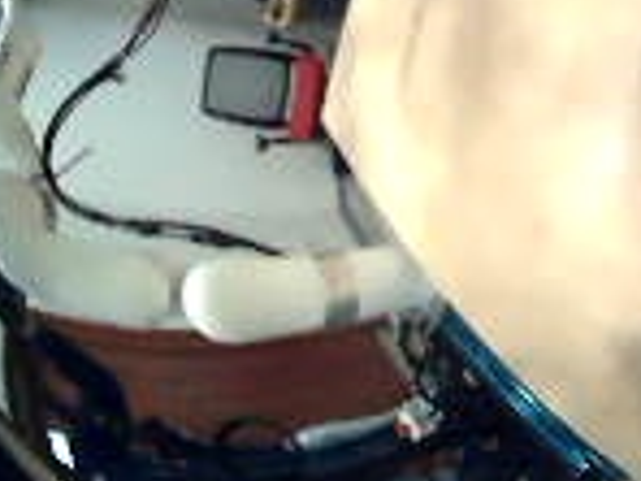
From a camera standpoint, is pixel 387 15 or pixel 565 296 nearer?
pixel 565 296

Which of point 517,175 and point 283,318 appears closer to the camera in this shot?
point 517,175

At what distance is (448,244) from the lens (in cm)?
36.8

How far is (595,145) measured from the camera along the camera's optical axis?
173 millimetres

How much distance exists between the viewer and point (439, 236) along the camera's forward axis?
1.244 feet

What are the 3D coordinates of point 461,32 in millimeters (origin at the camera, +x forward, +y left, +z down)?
(281, -143, -220)

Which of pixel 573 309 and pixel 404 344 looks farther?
pixel 404 344

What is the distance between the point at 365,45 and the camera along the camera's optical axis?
0.508m

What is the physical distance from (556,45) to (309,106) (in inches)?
60.56

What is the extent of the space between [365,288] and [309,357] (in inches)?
59.54

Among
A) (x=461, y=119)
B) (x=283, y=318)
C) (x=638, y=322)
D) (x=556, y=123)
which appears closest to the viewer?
(x=638, y=322)

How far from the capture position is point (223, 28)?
7.191 feet

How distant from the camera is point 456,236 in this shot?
1.147ft

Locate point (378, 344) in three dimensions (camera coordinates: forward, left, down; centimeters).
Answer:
(195.2, -28.5, 59.1)

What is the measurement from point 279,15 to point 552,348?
145.9 cm

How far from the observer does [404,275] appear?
464mm

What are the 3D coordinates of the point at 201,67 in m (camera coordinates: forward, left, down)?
(2.181, 0.923, -1.090)

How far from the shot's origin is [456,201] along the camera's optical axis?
34.0 centimetres

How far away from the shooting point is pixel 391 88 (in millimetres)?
438

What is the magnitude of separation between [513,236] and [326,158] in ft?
7.700

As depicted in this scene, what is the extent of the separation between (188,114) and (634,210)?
2.399m

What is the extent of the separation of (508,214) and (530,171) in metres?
0.049

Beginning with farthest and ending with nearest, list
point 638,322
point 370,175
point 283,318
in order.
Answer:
point 370,175
point 283,318
point 638,322
